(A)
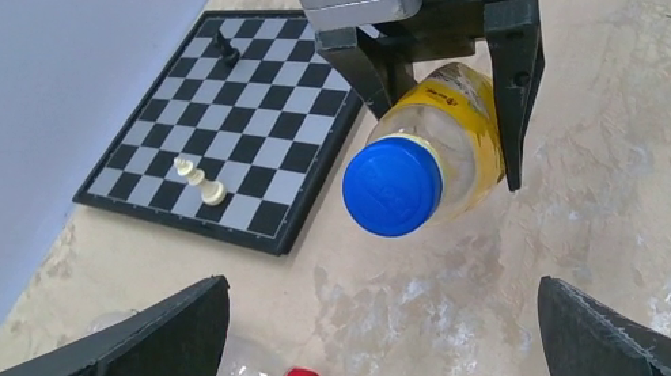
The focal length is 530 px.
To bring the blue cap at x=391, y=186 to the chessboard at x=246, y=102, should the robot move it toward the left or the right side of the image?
left
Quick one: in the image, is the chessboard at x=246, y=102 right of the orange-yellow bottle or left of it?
left
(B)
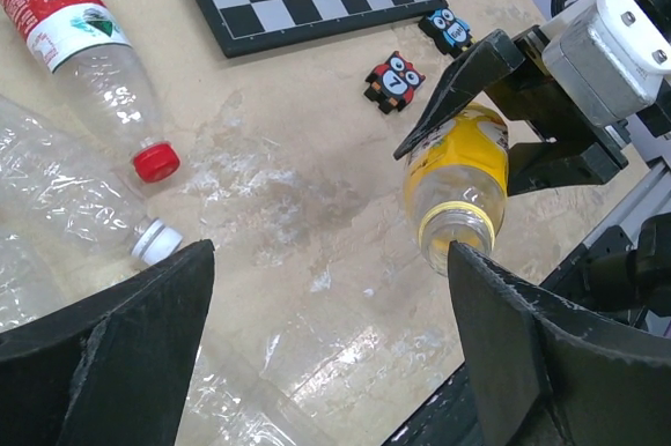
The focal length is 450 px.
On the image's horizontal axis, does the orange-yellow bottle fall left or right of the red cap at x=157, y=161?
right
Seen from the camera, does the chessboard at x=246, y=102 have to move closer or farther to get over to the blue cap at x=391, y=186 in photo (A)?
closer
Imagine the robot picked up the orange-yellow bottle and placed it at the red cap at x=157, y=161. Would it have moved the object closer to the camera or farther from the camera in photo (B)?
farther
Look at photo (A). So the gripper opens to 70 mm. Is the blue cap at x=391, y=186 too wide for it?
no
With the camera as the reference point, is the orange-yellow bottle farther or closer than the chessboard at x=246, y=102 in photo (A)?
closer
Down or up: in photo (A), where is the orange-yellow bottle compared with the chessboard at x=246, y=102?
down
